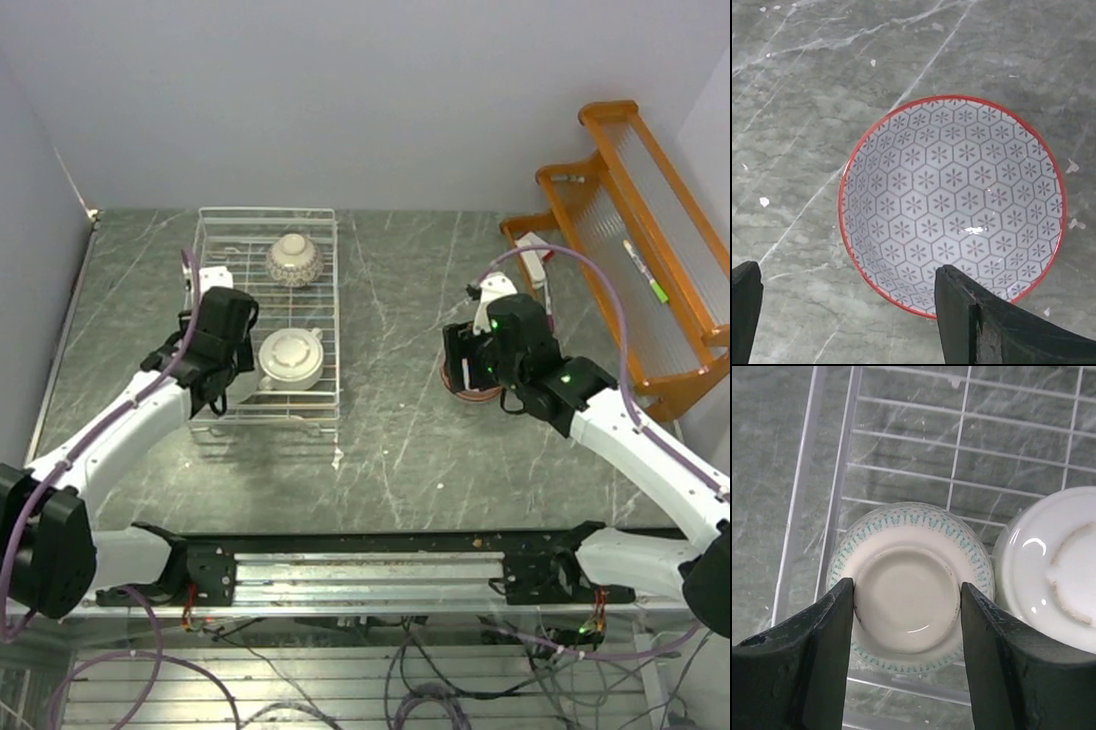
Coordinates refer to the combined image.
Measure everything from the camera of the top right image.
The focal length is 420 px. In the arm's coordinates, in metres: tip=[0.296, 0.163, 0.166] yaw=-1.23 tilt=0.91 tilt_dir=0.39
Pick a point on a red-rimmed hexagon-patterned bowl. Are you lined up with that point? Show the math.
Red-rimmed hexagon-patterned bowl: pixel (953, 206)
Spot straight below the gripper: (866, 257)
Offset right in the image ≈ 0.050 m
Offset up in the image ≈ 0.029 m
Image right, in the arm's axes = (cos(yaw), sin(yaw)) = (cos(-1.23), sin(-1.23)) = (0.334, -0.942)
Image up, in the arm's axes = (-sin(yaw), cos(yaw)) = (0.942, 0.334)
Move = offset right * image right + offset up * image up = 0.050 * (0.334, -0.942) + 0.029 * (0.942, 0.334) = (0.044, -0.037) m
Target = tip + move = (0.296, 0.163) + (0.044, -0.037) = (0.340, 0.126) m
Length of the move = sqrt(0.044^2 + (-0.037)^2) = 0.057 m
Lined up (within 0.02 m)? 0.057 >= 0.02, so no
